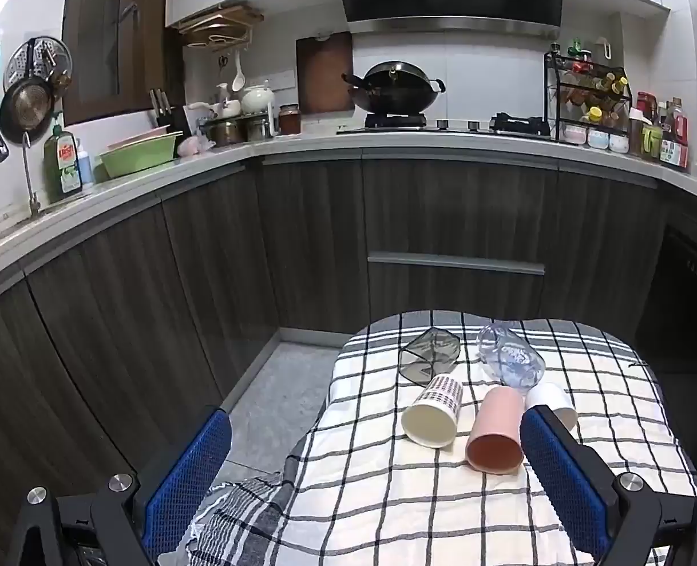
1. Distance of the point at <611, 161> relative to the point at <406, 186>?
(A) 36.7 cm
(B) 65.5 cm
(B) 65.5 cm
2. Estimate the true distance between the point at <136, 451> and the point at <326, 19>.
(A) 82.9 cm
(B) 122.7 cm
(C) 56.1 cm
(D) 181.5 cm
(D) 181.5 cm
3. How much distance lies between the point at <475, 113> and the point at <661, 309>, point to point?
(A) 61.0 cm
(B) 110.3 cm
(B) 110.3 cm
